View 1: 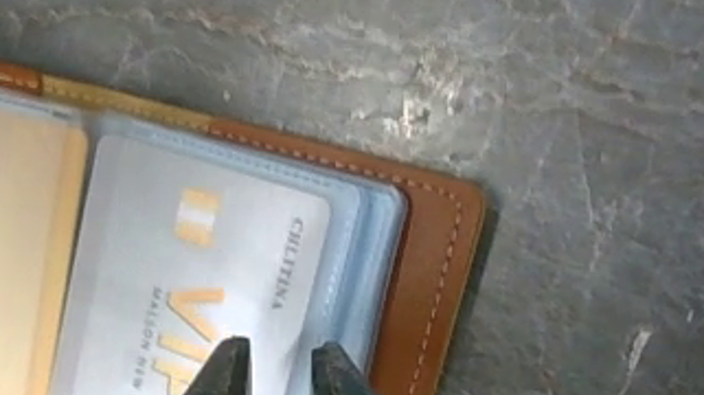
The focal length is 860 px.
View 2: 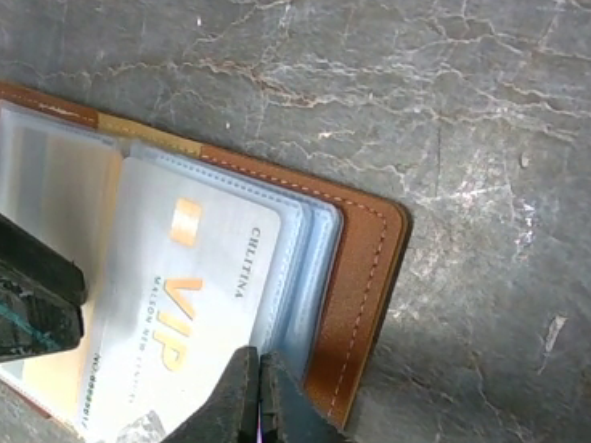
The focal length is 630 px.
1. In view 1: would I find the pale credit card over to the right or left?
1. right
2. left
2. left
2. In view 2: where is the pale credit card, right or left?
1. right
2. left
2. left
